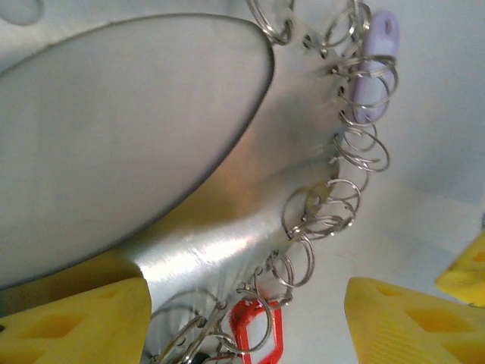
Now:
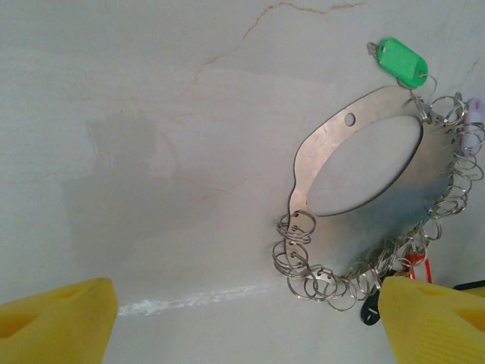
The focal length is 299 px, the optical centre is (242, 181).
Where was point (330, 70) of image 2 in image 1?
out of view
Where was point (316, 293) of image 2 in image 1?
out of view
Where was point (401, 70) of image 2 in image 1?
out of view
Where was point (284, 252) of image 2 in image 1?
out of view
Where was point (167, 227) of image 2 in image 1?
out of view
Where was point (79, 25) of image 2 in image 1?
out of view
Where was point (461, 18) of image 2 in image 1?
out of view
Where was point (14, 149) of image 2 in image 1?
out of view
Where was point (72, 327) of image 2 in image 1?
on the gripper
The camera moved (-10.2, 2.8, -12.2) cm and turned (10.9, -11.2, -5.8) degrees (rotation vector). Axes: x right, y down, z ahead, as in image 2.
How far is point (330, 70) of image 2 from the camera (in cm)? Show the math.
Match in image 1: out of view, so can't triangulate
Depth: about 19.1 cm
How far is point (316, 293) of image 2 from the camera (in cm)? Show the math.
Match in image 1: out of view, so can't triangulate
Depth: about 21.2 cm
